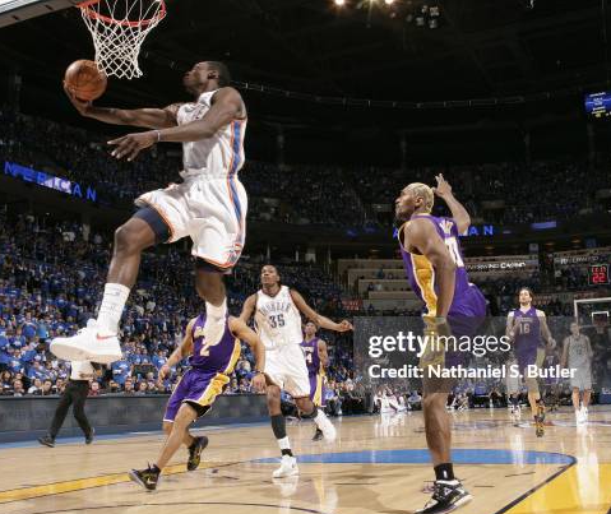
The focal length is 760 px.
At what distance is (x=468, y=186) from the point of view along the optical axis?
1498 inches

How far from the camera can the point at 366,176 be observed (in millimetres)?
38395

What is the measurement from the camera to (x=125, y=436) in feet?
44.1

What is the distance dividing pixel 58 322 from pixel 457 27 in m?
15.7

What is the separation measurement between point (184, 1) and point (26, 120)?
7712 millimetres

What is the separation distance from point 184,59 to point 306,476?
23.7m

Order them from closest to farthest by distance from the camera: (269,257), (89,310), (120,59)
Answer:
(120,59), (89,310), (269,257)

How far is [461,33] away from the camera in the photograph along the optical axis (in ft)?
84.3

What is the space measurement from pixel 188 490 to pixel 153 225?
2.55 m

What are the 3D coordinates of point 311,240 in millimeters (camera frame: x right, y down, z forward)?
(296, -786, 35735)

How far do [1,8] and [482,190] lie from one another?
111 feet

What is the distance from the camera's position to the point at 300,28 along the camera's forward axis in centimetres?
2595

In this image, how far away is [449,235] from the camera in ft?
16.2

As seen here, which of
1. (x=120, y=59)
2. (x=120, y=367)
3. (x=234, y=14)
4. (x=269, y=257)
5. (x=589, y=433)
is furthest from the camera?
(x=269, y=257)

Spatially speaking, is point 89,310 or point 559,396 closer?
point 89,310

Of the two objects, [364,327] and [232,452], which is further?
[364,327]

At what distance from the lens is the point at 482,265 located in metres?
39.0

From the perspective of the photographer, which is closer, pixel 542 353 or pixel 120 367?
pixel 542 353

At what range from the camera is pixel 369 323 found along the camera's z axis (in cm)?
2999

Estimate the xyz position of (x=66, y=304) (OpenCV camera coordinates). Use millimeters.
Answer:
(-6311, 1249, 19827)

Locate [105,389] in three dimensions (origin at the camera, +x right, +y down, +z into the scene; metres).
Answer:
(-4.25, 2.81, 15.94)

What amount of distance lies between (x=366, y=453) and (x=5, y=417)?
6.57 m

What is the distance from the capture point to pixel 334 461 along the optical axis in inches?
310
